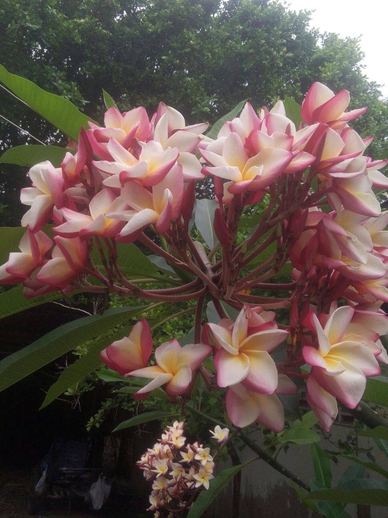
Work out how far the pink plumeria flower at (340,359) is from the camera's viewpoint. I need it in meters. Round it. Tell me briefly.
In camera coordinates, the pink plumeria flower at (340,359) has a depth of 0.58 m.
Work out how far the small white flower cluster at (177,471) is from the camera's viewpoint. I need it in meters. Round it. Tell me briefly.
In camera coordinates, the small white flower cluster at (177,471) has a depth of 1.49 m.
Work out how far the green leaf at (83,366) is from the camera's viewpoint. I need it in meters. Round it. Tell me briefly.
In camera coordinates, the green leaf at (83,366) has a depth of 0.87 m.
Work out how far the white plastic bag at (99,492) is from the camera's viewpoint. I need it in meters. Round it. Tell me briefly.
In camera coordinates, the white plastic bag at (99,492) has a depth of 4.67 m.
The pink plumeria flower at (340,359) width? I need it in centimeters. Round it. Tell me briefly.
Edge to edge, the pink plumeria flower at (340,359) spans 9 cm.
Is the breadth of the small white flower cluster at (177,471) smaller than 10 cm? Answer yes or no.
no
